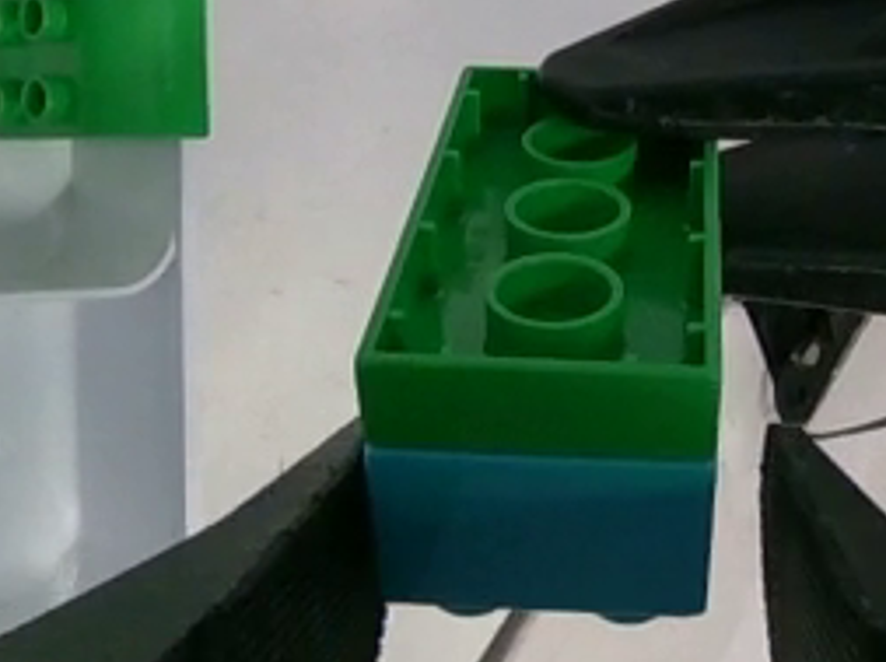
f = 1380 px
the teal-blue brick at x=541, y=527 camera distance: 12.7 cm
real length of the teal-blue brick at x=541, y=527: 3.1 cm
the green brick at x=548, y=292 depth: 13.0 cm
